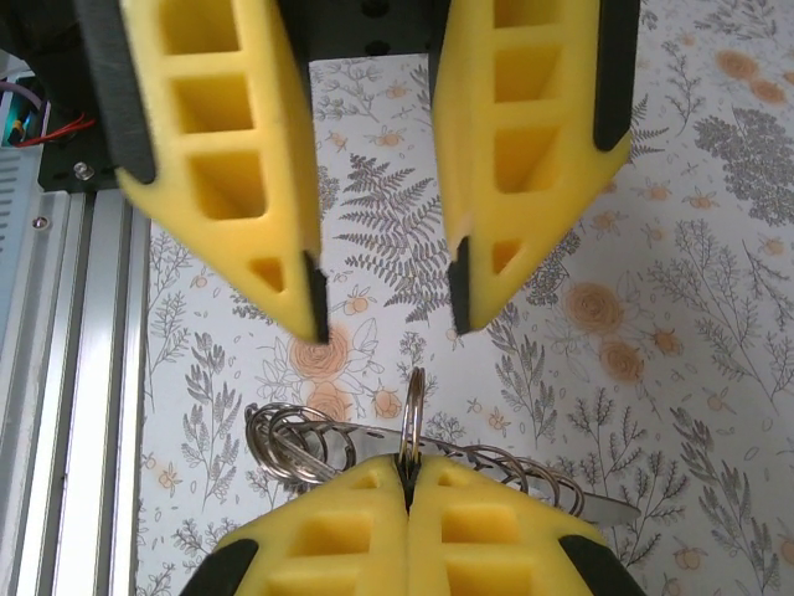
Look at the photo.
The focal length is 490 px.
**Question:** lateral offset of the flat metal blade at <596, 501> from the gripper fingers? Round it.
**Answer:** Right 5 in

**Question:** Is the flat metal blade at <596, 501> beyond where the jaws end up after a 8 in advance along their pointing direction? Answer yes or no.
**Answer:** No

